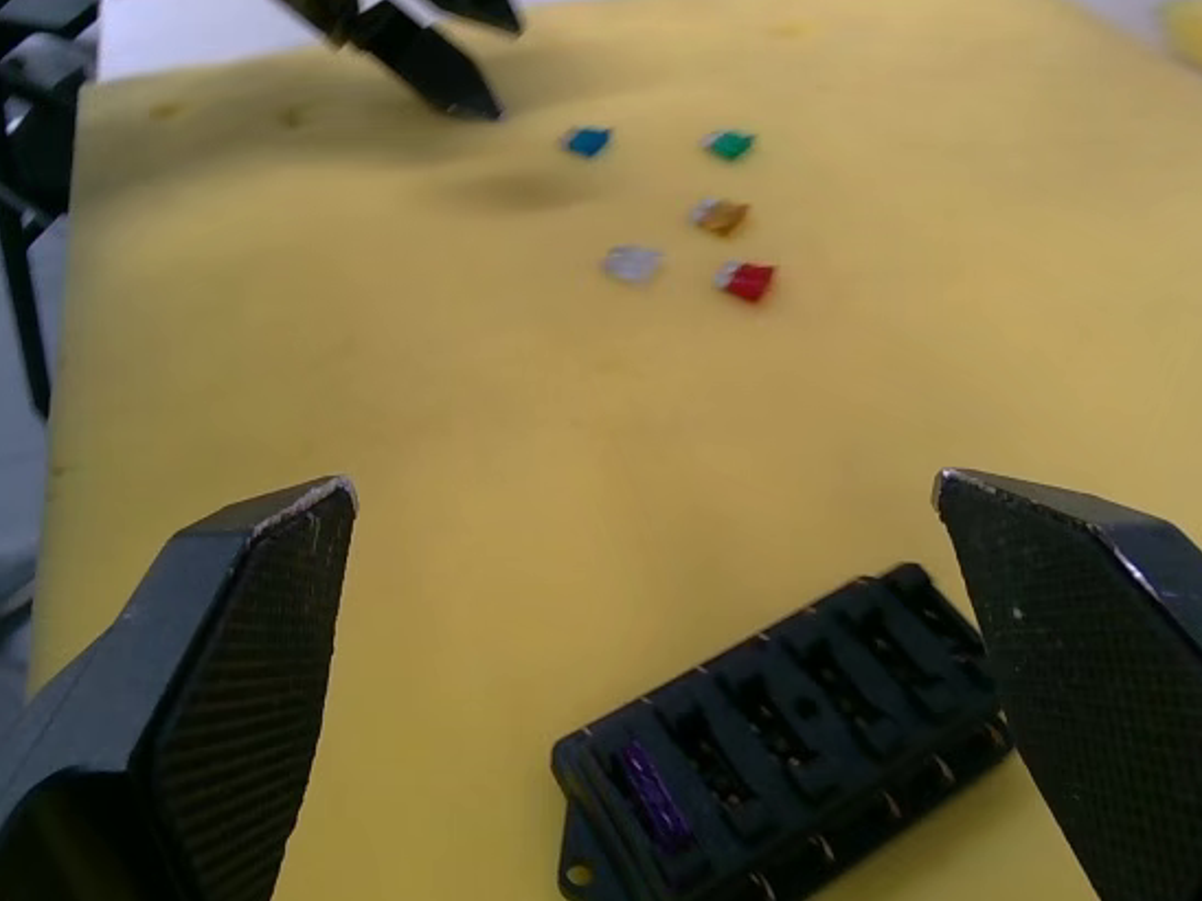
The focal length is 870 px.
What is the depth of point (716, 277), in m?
0.33
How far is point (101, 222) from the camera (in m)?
0.34
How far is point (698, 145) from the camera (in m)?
0.39
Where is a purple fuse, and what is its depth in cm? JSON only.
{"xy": [665, 820], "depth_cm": 17.1}
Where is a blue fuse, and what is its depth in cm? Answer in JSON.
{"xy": [582, 141], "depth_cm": 38.4}
